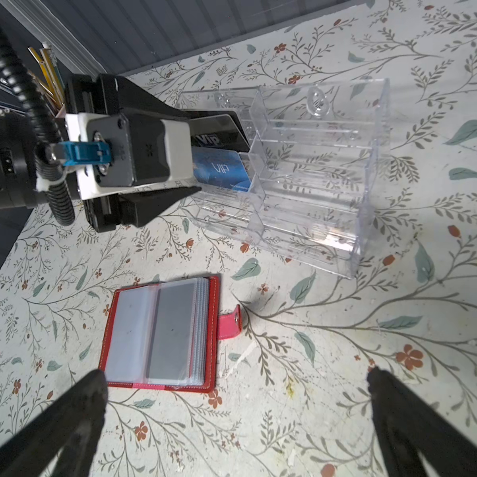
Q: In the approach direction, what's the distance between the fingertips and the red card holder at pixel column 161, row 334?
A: 142 millimeters
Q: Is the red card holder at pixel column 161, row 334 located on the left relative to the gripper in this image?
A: yes
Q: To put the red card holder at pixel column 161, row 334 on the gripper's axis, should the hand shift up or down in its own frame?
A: down
